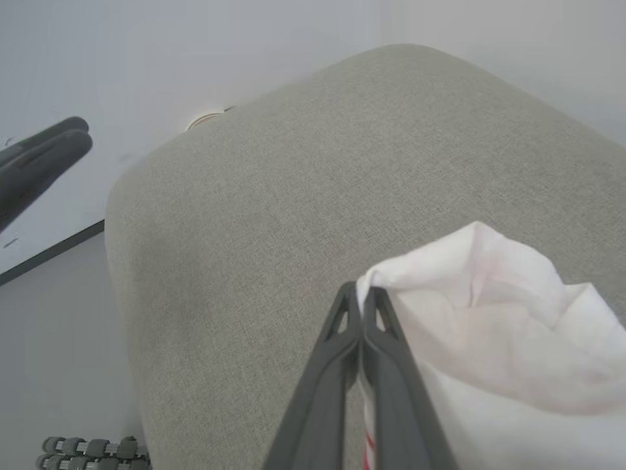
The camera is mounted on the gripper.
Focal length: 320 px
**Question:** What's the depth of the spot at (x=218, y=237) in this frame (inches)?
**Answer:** ~13 inches.

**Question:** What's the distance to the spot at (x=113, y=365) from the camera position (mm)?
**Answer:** ~700 millimetres.

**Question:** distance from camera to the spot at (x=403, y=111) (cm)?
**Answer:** ~38 centimetres.

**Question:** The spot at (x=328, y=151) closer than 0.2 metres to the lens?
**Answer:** No.

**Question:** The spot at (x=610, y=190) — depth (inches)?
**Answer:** ~10 inches.

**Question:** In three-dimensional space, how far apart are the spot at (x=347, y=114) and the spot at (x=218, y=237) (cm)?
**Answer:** ~21 centimetres.

